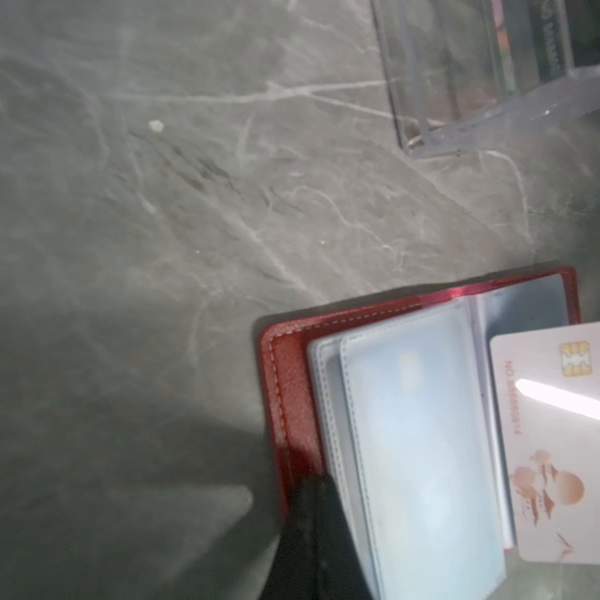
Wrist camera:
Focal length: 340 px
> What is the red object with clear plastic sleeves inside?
A card holder
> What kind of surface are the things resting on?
Grey marble-look surface
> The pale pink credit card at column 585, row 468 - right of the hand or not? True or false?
true
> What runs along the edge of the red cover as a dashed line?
Stitching
